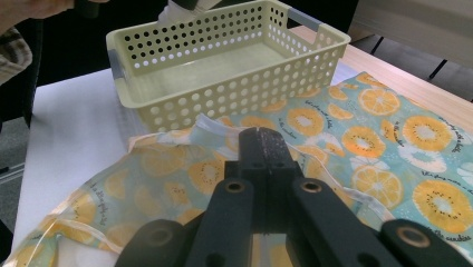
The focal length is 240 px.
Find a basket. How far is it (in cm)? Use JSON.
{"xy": [223, 94], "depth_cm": 27.8}
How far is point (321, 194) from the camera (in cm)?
6.8
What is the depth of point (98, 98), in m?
0.393
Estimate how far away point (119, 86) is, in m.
0.261
